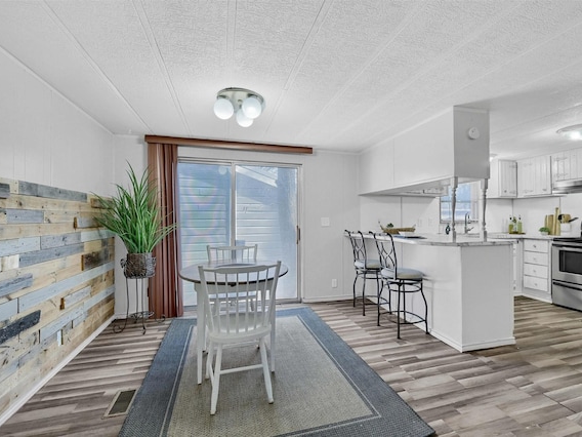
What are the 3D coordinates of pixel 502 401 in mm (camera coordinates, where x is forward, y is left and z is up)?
(2000, -1428, -1233)

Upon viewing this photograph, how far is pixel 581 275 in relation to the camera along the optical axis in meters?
3.85

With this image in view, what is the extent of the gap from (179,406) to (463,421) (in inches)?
70.6

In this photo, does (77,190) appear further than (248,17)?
Yes

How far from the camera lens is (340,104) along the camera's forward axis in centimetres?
285

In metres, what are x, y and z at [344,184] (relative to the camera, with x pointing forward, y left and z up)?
(4.76, -0.85, 0.54)

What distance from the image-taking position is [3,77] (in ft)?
6.71

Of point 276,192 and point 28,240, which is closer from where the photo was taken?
point 28,240

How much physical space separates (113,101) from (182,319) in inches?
100

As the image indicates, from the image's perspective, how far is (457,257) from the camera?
2.78 metres

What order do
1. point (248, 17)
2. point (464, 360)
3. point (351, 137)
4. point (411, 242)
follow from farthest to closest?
point (351, 137) > point (411, 242) > point (464, 360) > point (248, 17)

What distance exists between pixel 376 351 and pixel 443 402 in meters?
0.83

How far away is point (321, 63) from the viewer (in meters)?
2.11

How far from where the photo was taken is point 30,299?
2236mm

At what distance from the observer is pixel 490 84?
2364 millimetres

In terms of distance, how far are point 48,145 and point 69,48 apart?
92cm

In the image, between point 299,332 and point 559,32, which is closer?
point 559,32

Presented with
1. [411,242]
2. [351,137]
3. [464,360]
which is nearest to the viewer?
[464,360]

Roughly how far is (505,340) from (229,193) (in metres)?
3.65

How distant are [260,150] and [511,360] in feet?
11.9

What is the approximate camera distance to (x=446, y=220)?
5.10 m

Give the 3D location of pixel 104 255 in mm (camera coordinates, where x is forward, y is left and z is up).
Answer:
(3524, 2085, -419)

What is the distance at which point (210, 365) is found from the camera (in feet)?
7.45
